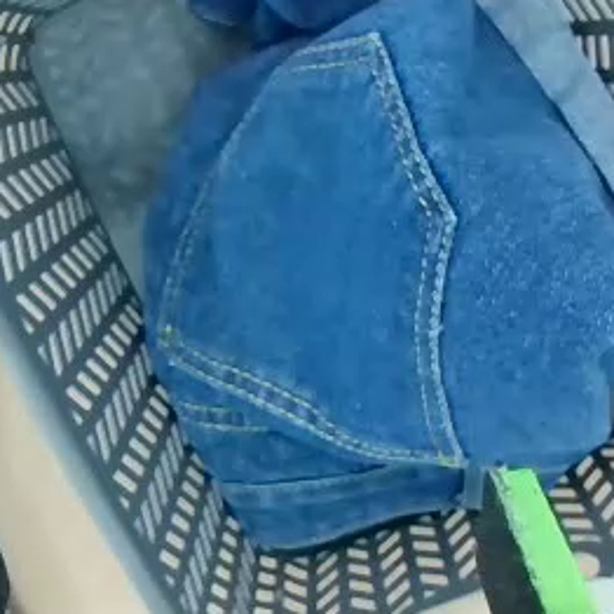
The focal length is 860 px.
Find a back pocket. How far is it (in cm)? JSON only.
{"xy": [312, 254], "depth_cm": 26.6}
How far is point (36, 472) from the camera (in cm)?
40.8
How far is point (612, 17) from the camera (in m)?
0.247
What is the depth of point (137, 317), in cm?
36.6
